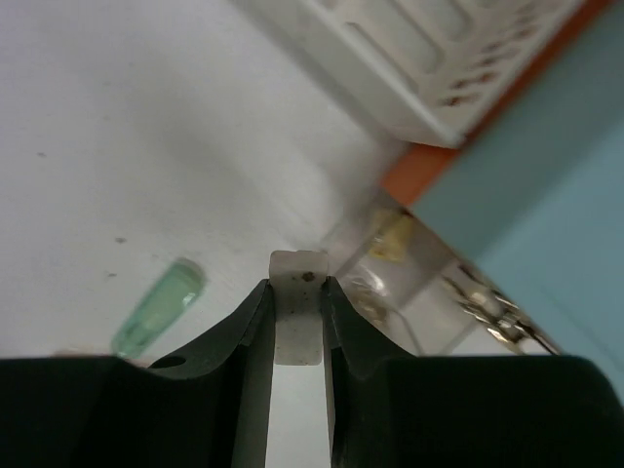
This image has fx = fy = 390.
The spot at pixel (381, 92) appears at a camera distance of seventeen centimetres.
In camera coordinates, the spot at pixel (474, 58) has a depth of twenty centimetres.
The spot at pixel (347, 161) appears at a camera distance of twenty-five centimetres.
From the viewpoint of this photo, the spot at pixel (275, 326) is ten centimetres away.
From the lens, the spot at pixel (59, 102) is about twenty-three centimetres away.
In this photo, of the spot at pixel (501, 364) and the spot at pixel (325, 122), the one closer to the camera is the spot at pixel (501, 364).
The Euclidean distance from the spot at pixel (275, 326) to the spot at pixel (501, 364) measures seven centimetres.
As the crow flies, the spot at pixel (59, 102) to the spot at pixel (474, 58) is twenty-four centimetres.
